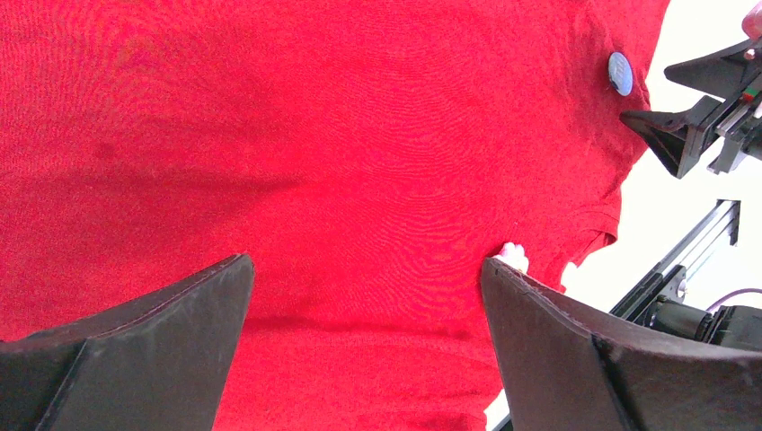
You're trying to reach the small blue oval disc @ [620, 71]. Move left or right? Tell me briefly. The answer is right.
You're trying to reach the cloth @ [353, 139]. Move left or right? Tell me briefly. The answer is left.
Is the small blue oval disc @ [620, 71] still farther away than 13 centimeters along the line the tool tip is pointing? Yes
